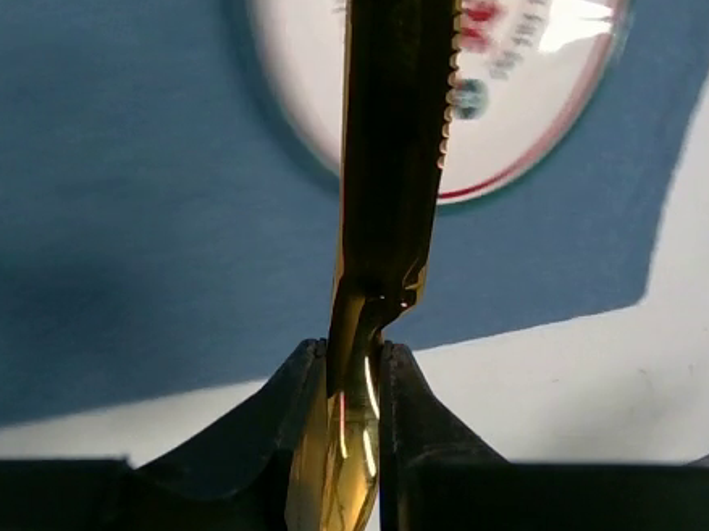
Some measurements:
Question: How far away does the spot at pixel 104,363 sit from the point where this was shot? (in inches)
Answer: 9.8 in

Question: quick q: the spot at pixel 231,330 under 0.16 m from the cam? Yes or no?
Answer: no

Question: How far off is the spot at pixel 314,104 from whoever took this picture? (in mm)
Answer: 251 mm

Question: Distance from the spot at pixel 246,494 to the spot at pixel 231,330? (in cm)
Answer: 21.9 cm

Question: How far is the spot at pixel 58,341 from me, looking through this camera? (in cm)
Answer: 23.6 cm

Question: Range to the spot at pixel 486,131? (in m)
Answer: 0.310 m

